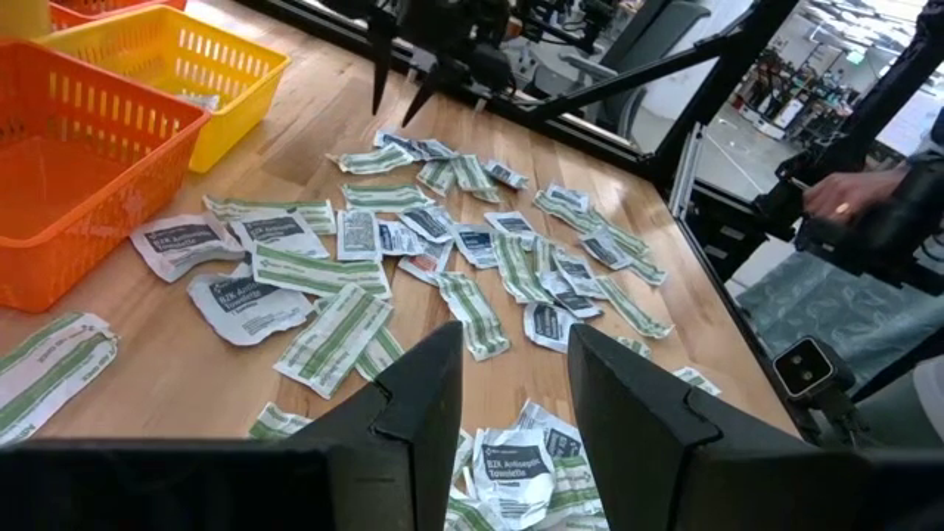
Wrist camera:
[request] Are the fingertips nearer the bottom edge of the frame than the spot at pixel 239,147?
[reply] yes
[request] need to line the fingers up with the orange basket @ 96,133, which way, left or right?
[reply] left
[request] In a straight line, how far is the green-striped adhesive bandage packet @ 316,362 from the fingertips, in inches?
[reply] about 7.4 inches
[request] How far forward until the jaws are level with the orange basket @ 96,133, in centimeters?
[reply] about 22.3 centimeters
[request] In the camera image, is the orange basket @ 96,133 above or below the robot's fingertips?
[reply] above
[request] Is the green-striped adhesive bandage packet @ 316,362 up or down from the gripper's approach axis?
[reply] down
